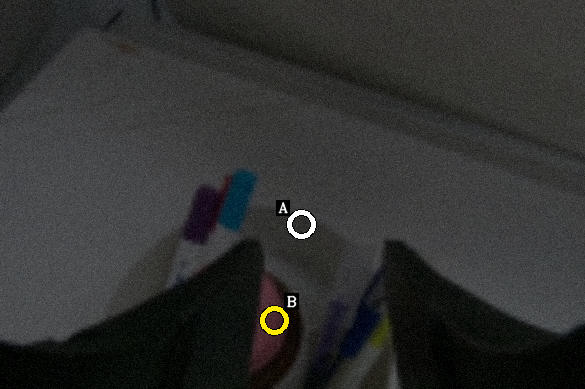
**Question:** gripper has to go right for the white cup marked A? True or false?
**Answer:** False.

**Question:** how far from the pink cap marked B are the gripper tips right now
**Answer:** 0.04 m.

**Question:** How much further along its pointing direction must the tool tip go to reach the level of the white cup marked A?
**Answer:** 0.07 m.

